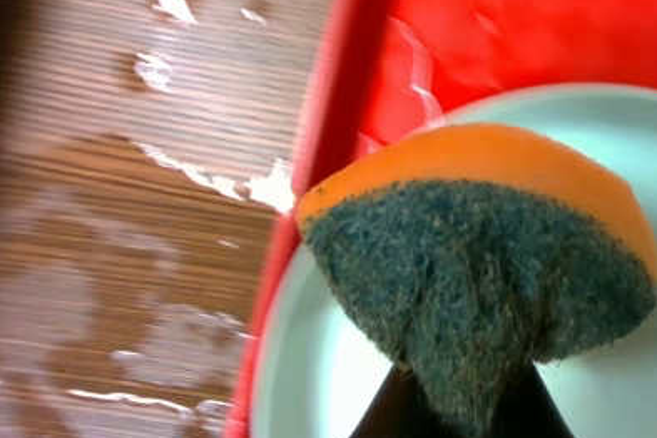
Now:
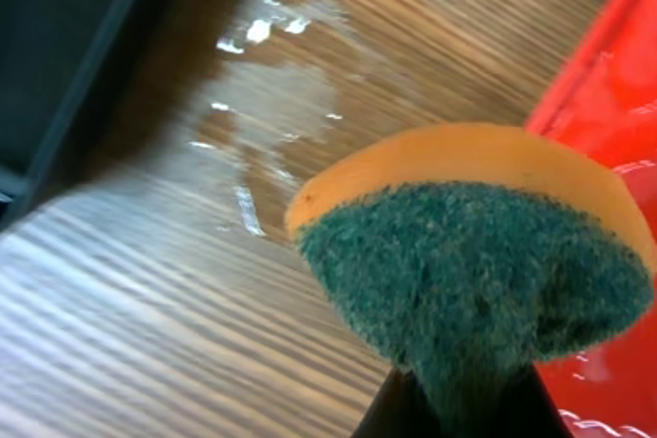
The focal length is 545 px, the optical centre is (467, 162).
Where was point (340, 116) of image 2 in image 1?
[100, 304]
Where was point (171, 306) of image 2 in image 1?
out of view
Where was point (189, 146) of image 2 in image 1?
out of view
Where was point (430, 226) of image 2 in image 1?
moved
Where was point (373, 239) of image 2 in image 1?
moved
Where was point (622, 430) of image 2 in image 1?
out of view
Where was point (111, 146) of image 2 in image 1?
out of view
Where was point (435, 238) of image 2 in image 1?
moved
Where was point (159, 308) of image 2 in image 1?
out of view
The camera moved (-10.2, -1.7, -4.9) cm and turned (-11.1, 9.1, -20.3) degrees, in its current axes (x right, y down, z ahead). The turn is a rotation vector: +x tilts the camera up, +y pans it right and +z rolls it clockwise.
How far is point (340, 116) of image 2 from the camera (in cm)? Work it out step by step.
In image 1: (100, 304)
Lens distortion: small
Corrected for the turn = (100, 304) rotated by (11.1, -9.1, 20.3) degrees = (-49, 41)
Parallax in x = -49 - 340 = -389 px
Pixels from centre = -49 - 467 = -516 px
Depth = (focal length * move right - pixels from centre * move ahead) / parallax = (545 * (-10.2) - (-516) * (-4.9)) / (-389) = (-5559 - 2528.4) / (-389) = -8087.4 / (-389) = 20.8 cm
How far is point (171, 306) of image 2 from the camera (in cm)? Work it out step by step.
In image 1: out of view, so can't triangulate
Estimated depth ~ 20.9 cm
